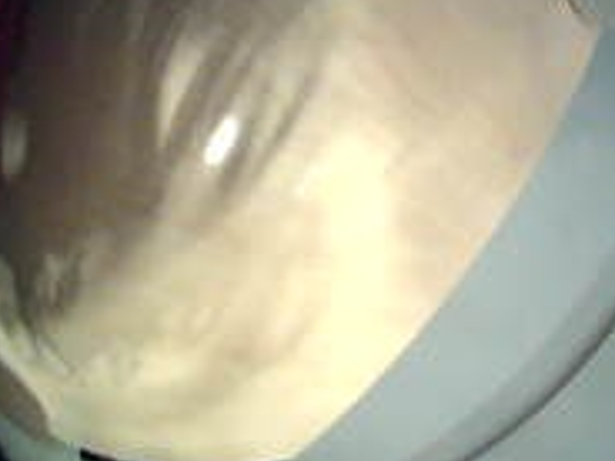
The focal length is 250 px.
The surface at (436, 81) closer than 1 inch to the lens?
Options: Yes | No
No
farther from camera: the surface at (228, 188) or the surface at (255, 409)?
Options: the surface at (228, 188) | the surface at (255, 409)
the surface at (255, 409)
how far is the surface at (436, 81) from the surface at (449, 61) in real life
0.4 inches
The surface at (212, 262) is it farther from camera than the surface at (265, 71)?
Options: No | Yes
Yes
